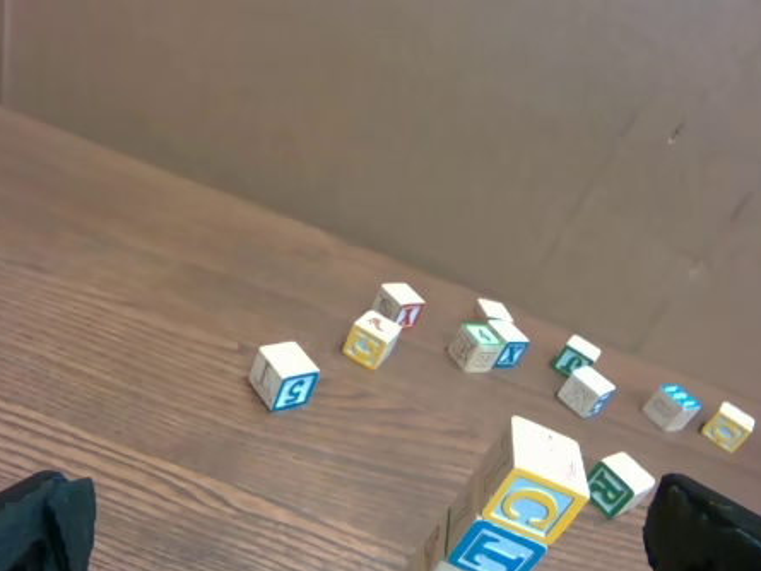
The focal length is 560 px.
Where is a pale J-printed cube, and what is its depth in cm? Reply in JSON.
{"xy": [284, 375], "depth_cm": 33.8}
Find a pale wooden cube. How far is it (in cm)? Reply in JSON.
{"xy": [623, 484], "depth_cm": 37.2}
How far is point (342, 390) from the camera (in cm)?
39.6
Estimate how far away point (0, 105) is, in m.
0.64
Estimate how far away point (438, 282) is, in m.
0.62
